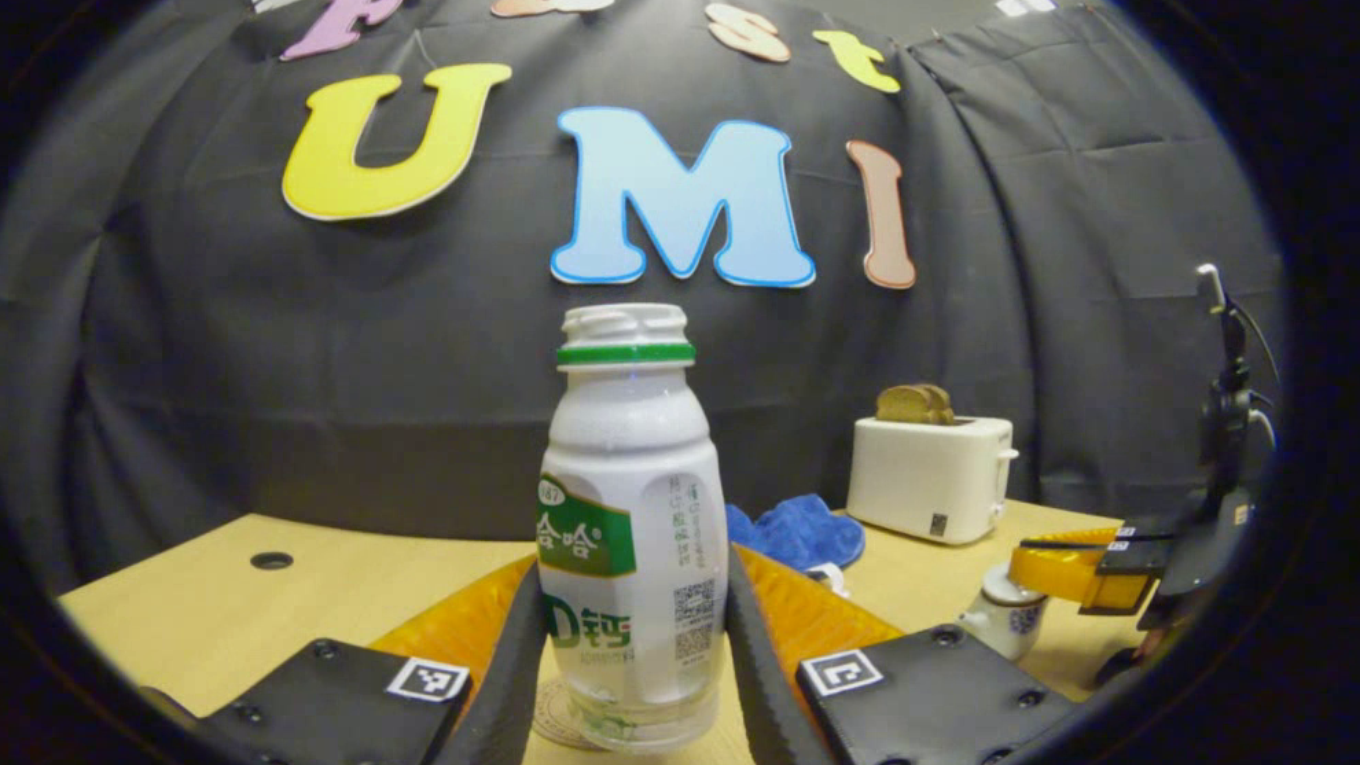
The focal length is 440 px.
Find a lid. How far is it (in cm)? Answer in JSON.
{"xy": [620, 334], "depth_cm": 11.4}
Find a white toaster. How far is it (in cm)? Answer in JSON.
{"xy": [926, 467], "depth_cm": 46.0}
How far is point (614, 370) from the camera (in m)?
0.111
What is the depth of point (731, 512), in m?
0.513
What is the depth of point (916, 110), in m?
0.776
